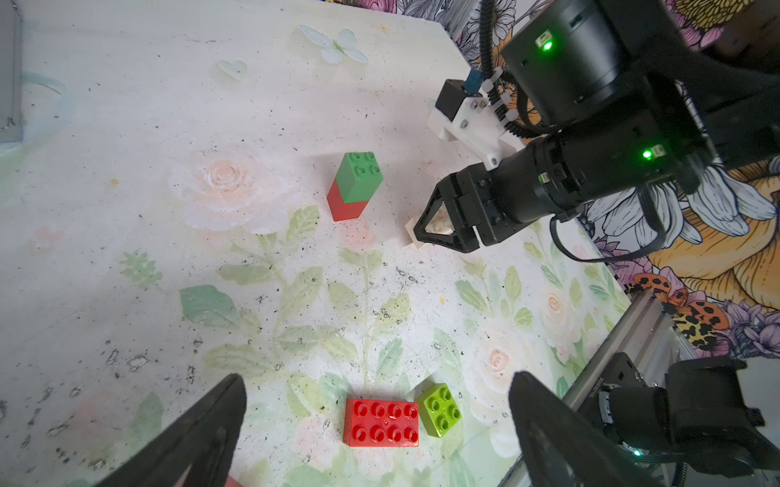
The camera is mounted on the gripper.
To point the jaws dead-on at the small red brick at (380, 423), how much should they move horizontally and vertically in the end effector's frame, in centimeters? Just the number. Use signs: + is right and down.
-0.1, 15.1
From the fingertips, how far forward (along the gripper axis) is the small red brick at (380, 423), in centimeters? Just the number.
7.8
